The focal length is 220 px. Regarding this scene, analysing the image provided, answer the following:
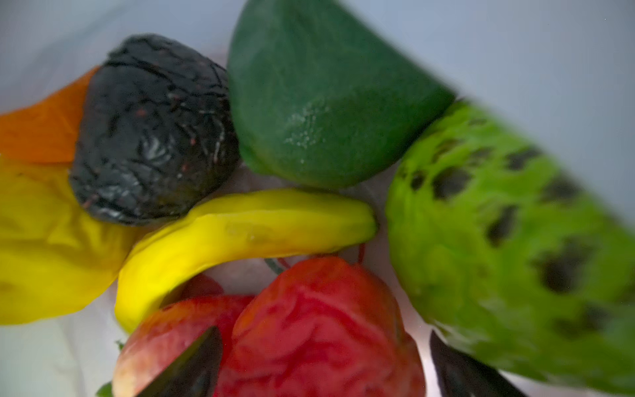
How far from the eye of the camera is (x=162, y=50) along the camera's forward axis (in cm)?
8.2

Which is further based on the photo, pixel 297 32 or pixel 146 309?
pixel 146 309

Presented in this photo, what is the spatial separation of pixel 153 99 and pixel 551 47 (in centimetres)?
15.5

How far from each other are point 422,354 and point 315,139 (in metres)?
0.112

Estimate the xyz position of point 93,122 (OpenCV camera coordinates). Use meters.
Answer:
(-0.079, -0.027, 0.078)

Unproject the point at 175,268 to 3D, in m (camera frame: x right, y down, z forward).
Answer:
(-0.065, 0.027, 0.101)

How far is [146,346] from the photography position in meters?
0.095

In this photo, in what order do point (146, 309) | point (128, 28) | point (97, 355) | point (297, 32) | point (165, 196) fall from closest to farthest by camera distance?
point (297, 32), point (165, 196), point (146, 309), point (128, 28), point (97, 355)

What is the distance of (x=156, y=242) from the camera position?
102 millimetres

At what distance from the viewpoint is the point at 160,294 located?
4.18 inches

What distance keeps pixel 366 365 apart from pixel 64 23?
25.1cm

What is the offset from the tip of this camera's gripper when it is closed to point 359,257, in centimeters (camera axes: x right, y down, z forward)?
(2.0, -2.5, 2.0)

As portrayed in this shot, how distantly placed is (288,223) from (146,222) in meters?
0.062

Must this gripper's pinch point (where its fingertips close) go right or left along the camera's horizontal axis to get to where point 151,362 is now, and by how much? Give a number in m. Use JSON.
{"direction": "left", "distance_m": 0.070}

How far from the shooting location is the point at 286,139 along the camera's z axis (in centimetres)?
6.9

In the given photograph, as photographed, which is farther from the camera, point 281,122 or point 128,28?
point 128,28

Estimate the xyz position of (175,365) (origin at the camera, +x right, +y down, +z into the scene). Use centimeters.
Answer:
(-4.6, 4.8, 7.1)

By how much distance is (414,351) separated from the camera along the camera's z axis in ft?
0.277

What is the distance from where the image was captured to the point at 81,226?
0.097 m

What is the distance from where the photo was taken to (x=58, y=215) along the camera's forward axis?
0.301 ft

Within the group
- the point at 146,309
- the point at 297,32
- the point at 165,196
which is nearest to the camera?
the point at 297,32

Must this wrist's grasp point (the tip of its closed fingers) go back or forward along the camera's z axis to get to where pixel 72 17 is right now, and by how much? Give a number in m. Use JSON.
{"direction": "forward", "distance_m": 0.049}

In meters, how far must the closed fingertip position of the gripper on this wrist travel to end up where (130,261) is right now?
0.096

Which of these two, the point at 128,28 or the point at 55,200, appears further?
the point at 128,28

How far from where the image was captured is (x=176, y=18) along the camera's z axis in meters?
0.127

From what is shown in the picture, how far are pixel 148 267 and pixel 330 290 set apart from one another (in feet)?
0.283

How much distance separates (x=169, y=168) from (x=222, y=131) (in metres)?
0.024
